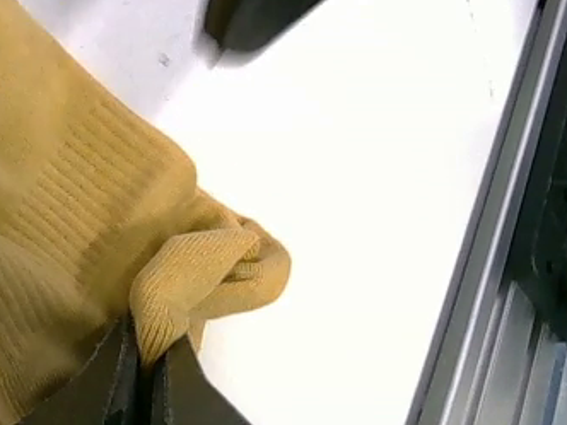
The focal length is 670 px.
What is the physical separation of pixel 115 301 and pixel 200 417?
0.185ft

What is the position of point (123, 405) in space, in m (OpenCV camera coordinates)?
(-0.023, 0.027, 0.091)

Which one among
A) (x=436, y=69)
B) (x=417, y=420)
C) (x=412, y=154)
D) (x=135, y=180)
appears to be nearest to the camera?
(x=135, y=180)

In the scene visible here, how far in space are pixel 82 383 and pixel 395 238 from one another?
0.515 ft

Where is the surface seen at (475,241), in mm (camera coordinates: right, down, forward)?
(75, 12, 278)

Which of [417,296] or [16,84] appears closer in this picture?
[16,84]

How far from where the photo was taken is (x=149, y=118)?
170 millimetres

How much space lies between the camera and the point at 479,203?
28.5 cm

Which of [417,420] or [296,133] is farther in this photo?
[417,420]

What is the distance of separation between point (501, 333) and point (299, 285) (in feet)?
0.375

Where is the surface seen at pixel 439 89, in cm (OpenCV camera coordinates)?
(6.0, -4.8, 27.8)

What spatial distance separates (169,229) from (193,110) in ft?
0.153

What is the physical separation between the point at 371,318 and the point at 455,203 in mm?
72

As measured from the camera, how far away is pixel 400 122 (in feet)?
0.832

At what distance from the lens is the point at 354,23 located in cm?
24.3

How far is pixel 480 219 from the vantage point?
28.4 centimetres

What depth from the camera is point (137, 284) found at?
0.131 metres

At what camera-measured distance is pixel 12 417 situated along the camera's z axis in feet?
0.379

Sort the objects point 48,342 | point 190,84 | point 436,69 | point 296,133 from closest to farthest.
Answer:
point 48,342, point 190,84, point 296,133, point 436,69

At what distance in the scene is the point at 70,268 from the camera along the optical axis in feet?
0.441

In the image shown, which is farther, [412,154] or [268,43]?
[412,154]

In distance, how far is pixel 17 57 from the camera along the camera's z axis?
0.135 m

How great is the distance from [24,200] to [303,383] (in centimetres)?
10.0
